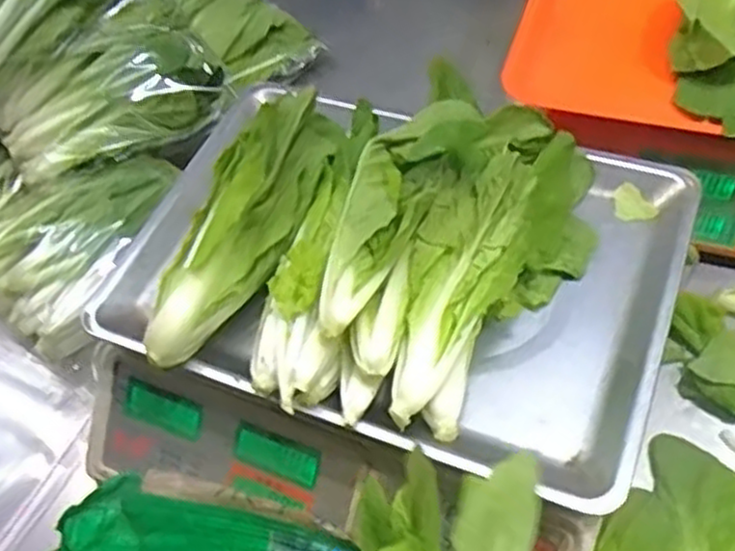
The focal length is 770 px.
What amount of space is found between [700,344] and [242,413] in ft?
1.060

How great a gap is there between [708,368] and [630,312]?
9.9cm

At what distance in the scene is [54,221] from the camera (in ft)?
1.912

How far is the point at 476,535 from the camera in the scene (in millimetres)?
339

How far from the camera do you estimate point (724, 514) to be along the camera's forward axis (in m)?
0.470

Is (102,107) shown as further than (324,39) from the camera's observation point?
No

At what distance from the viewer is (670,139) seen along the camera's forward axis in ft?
1.789

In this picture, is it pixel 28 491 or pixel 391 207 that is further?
pixel 28 491

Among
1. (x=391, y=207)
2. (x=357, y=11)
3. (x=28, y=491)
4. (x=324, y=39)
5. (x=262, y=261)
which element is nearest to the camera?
(x=391, y=207)

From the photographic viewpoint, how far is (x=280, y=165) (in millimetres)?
520

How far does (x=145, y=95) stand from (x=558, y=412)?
41.6 centimetres

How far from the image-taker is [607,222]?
49.7 centimetres

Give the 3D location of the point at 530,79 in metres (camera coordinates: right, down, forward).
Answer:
(0.116, -0.141, 0.549)

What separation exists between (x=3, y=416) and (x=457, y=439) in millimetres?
344

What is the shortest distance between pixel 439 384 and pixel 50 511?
0.293m

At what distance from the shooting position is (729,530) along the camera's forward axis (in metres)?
0.460

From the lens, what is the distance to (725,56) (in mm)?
503

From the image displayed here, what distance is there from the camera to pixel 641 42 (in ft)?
1.882

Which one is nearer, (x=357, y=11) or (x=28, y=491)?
(x=28, y=491)

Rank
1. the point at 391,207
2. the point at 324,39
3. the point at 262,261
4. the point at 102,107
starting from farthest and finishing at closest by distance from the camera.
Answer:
1. the point at 324,39
2. the point at 102,107
3. the point at 262,261
4. the point at 391,207

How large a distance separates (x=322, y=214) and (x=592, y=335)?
175 millimetres

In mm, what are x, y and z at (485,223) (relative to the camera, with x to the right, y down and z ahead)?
(70, -31, 456)

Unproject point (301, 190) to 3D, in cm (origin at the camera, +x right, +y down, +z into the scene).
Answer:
(-4.0, -5.2, 46.7)
